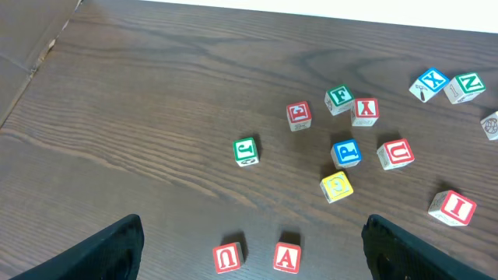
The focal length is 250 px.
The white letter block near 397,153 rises 0.03 metres from the work surface.
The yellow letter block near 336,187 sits 0.32 metres from the camera.
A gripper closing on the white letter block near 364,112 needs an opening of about 0.04 metres.
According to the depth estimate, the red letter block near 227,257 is 0.31 metres from the camera.
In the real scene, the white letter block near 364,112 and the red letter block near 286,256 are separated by 0.22 metres, point to point.
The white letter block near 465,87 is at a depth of 0.34 metres.
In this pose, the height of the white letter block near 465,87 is 0.03 metres.
